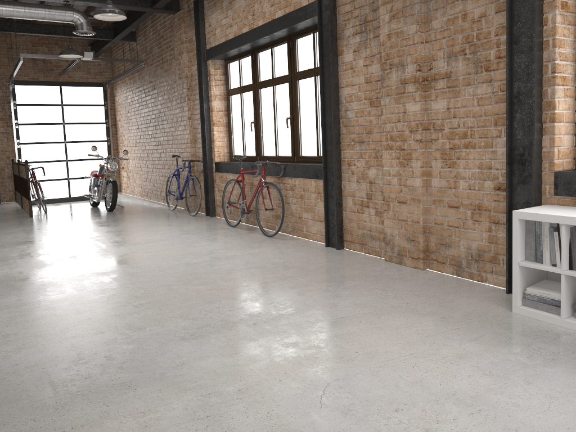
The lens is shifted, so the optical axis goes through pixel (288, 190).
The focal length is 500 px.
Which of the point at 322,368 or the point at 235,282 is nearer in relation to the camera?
the point at 322,368

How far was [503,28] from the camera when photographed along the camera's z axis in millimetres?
3637

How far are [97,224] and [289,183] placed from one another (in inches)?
143

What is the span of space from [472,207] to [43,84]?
38.6 feet

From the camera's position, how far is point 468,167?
4.00 metres

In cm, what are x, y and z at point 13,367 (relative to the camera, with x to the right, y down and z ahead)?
(-154, 99, 279)

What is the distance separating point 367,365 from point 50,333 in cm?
209

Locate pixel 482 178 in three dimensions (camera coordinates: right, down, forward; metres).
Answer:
(1.52, -0.10, 3.90)

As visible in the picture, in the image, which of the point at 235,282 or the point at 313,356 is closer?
the point at 313,356

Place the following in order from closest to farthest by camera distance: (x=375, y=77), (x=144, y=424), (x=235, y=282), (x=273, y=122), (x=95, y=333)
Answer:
(x=144, y=424)
(x=95, y=333)
(x=235, y=282)
(x=375, y=77)
(x=273, y=122)

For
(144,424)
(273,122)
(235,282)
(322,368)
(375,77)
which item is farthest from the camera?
(273,122)

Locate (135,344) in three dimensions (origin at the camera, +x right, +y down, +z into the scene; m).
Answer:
(-0.93, 0.94, 3.04)

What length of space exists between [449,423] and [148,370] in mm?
1542

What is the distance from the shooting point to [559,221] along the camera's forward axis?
2990 millimetres

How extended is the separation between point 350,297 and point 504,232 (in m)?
1.27

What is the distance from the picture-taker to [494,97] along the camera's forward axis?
375 cm

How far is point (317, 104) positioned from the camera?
6.11m

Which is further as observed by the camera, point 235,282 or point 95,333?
point 235,282

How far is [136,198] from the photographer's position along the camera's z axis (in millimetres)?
11995

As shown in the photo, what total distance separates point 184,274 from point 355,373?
250cm

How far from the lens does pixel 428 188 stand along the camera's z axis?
4371mm

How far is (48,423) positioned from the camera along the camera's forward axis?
2.19 metres

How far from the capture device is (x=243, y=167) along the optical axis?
24.0 ft
